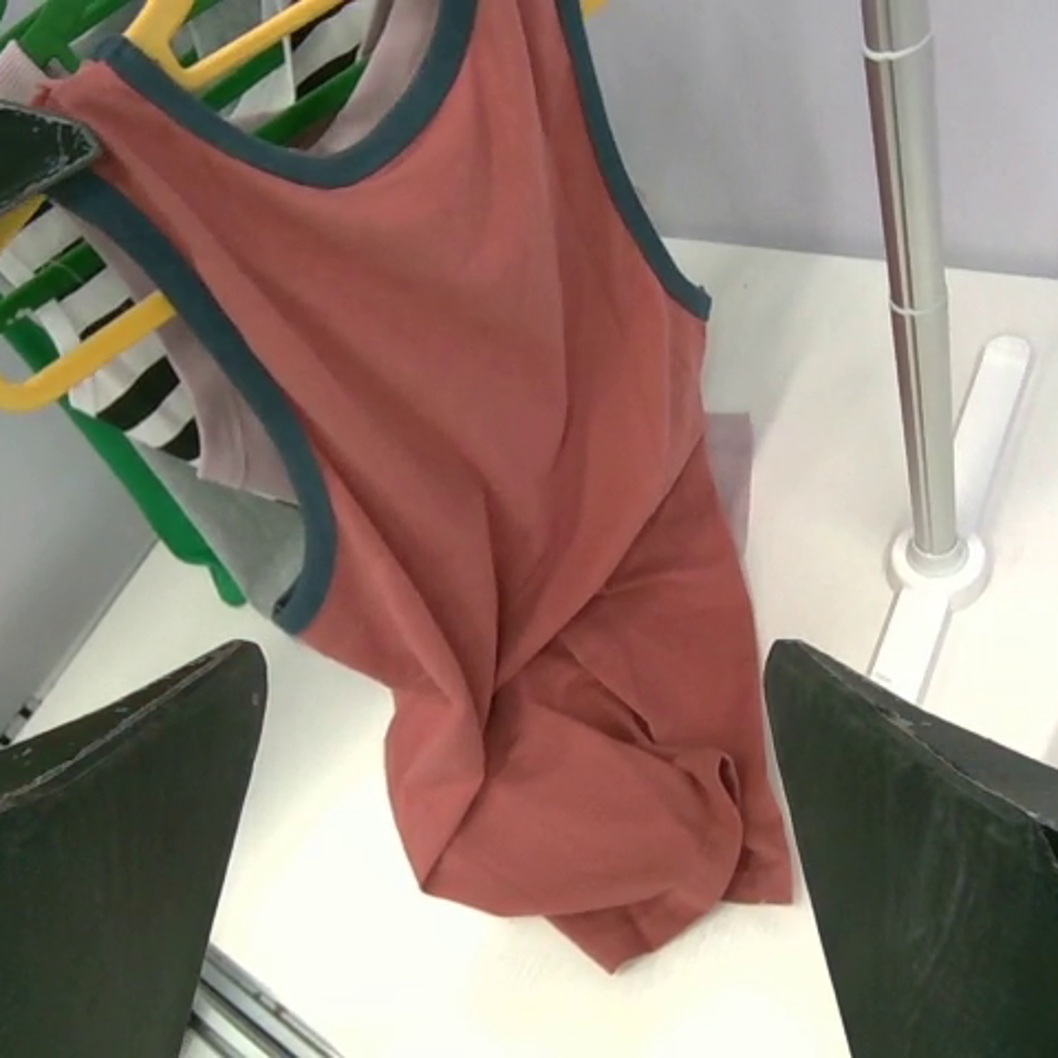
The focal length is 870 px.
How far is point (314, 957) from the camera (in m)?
0.577
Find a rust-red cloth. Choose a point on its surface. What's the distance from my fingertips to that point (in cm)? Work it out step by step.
Where the fingertips would meet: at (513, 653), depth: about 14.9 cm
Rust-red cloth: at (450, 309), depth: about 42.5 cm
Forward = object depth - fingertip depth = 42.5 - 14.9 = 27.6 cm
Right of the fingertips: about -3.8 cm
Down from the fingertips: about -13.2 cm
Straight-line distance = sqrt(forward^2 + right^2 + down^2) = sqrt(27.6^2 + (-3.8)^2 + (-13.2)^2) = 30.8 cm
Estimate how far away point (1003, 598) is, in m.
0.547
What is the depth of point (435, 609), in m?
0.500
